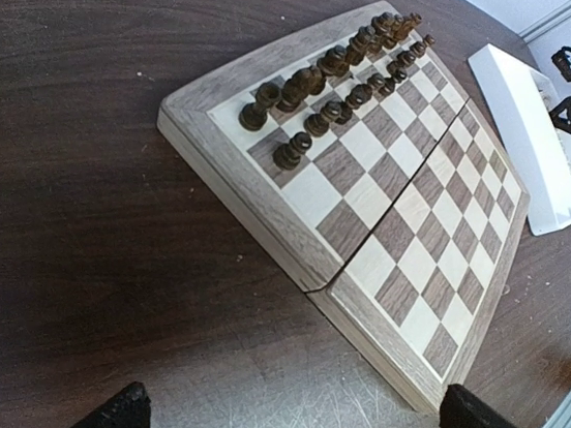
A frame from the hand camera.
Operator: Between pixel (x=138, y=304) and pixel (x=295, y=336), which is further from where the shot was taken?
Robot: Pixel (x=295, y=336)
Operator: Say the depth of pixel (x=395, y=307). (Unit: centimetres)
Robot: About 21.3 cm
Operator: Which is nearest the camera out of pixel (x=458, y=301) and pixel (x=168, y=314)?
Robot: Pixel (x=168, y=314)
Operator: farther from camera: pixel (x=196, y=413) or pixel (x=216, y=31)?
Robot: Pixel (x=216, y=31)
